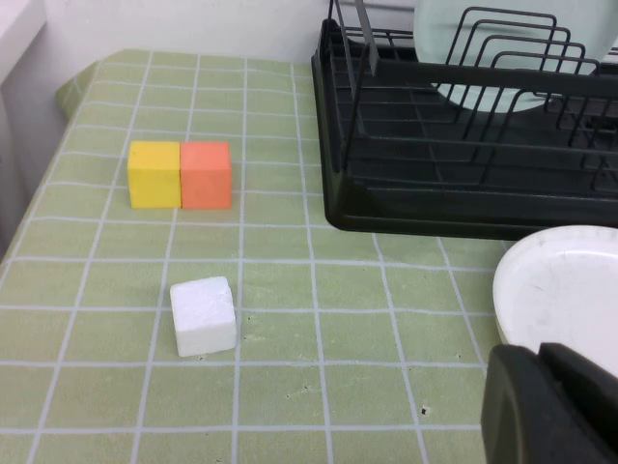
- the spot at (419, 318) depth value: 39.3 cm
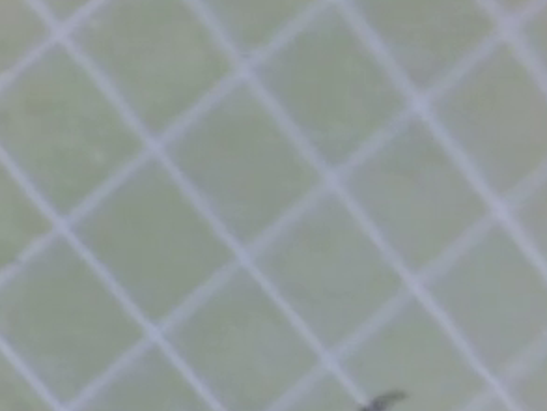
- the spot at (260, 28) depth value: 38.4 cm
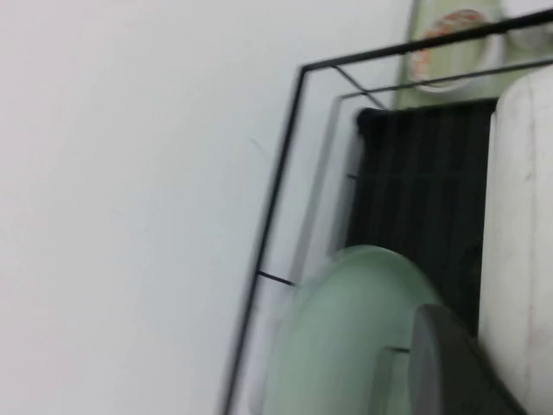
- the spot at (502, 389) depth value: 8.0 cm
